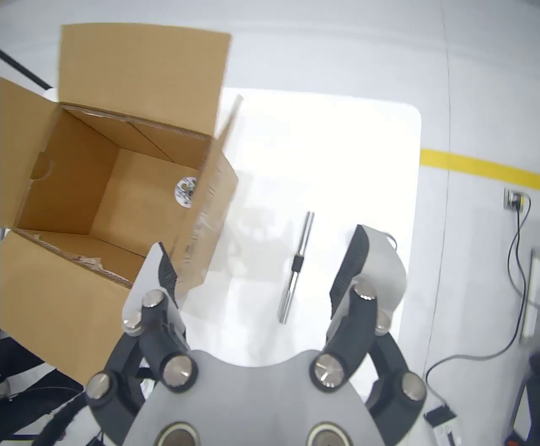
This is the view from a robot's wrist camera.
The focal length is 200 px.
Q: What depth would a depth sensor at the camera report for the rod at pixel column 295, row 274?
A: 400 mm
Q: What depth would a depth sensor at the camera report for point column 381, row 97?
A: 1095 mm
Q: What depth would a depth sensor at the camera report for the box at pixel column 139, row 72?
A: 268 mm
